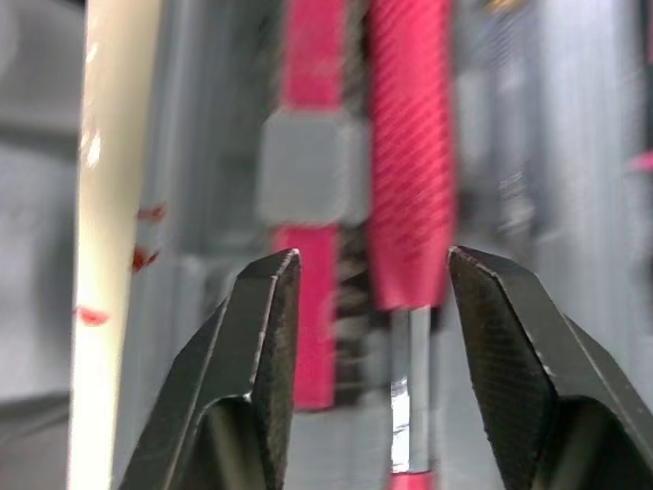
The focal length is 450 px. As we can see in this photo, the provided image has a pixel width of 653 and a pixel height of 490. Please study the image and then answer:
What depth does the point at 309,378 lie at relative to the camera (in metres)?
0.101

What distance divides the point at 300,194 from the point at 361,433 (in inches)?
2.28

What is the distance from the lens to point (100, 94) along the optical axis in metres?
0.128

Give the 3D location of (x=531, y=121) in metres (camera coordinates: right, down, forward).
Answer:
(0.052, -0.031, 0.110)

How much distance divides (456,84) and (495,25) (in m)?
0.019

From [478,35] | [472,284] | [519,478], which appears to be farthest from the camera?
[478,35]

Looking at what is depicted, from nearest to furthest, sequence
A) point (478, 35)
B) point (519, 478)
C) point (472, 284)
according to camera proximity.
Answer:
1. point (519, 478)
2. point (472, 284)
3. point (478, 35)

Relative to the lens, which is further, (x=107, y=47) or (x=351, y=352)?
(x=107, y=47)

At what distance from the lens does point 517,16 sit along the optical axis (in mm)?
113

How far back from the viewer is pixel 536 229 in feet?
0.351

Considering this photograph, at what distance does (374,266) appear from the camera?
10.7 centimetres

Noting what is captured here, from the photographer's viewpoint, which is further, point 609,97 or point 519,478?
point 609,97

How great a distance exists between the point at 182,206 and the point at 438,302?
0.068 metres

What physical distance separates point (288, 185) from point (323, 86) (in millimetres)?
27

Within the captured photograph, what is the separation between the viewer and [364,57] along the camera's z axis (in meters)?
0.113

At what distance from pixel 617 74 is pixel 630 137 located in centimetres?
1.6

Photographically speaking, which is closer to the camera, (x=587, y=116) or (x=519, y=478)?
(x=519, y=478)

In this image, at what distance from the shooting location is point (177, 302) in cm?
10.9

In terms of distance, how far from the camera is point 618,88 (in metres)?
0.106

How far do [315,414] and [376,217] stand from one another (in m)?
0.049

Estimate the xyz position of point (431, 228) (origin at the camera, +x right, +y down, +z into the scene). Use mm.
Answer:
(25, -4, 103)

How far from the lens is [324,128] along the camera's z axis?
0.351ft

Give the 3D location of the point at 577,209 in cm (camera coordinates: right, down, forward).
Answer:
(6.1, -0.9, 10.5)
